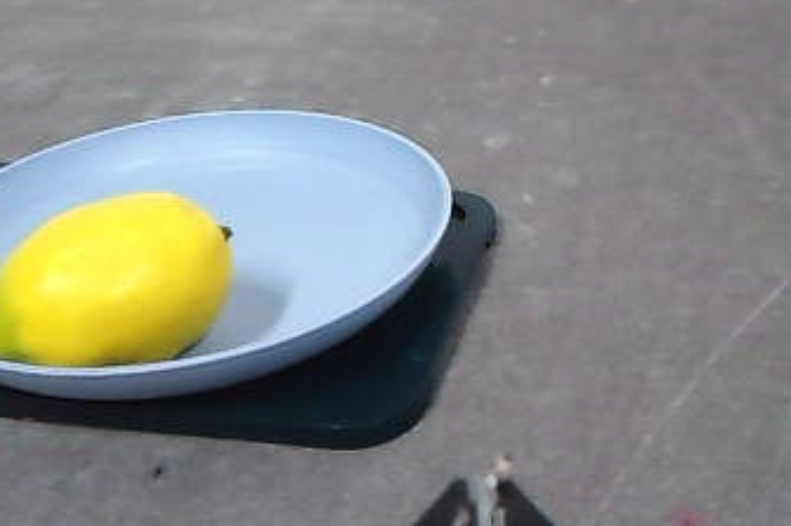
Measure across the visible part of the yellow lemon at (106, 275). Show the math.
True span ≈ 5.4 cm
Opposite edges: (106, 199), (106, 364)
Apparent span = 364 − 199 = 165 px
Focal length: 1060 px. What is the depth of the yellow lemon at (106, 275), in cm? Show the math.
Distance = focal length × true span / apparent span = 1060 × 5.4 / 165 = 34.7 cm
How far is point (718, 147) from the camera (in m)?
0.50
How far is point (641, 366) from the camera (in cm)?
36.2
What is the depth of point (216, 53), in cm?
65.2
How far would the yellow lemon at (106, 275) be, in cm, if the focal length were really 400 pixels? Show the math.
Distance = focal length × true span / apparent span = 400 × 5.4 / 165 = 13.1 cm
